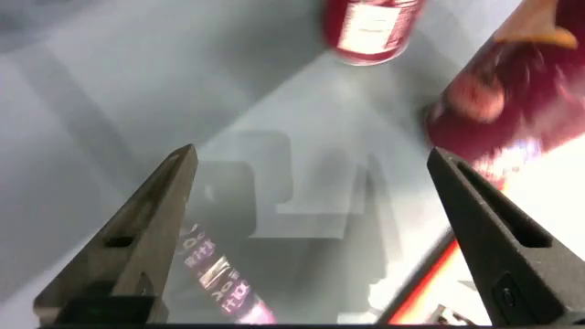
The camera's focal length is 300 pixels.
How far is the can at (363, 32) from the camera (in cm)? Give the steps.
Physical span ≈ 5.5 cm
Endpoints: (324, 32), (410, 32)
Apparent span = 410 − 324 = 86 px
Distance = focal length × physical span / apparent span = 300 × 5.5 / 86 = 19.2 cm
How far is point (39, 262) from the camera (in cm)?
16.1
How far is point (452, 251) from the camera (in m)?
0.169
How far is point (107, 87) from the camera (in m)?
0.205
